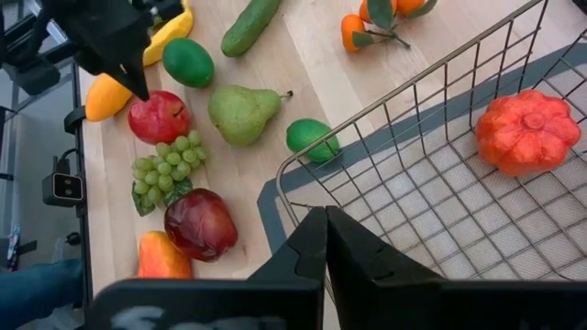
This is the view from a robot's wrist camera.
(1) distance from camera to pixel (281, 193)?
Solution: Roughly 9.7 inches
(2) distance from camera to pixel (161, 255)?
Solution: Roughly 14.0 inches
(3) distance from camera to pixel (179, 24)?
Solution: Roughly 19.5 inches
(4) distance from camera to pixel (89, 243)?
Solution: Roughly 18.4 inches
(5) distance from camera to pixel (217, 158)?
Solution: Roughly 16.9 inches
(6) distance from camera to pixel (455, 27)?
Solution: Roughly 14.3 inches
